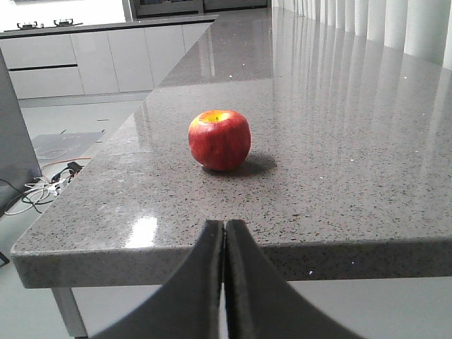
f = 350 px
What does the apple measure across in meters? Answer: 0.069 meters
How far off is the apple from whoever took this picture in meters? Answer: 0.372 meters
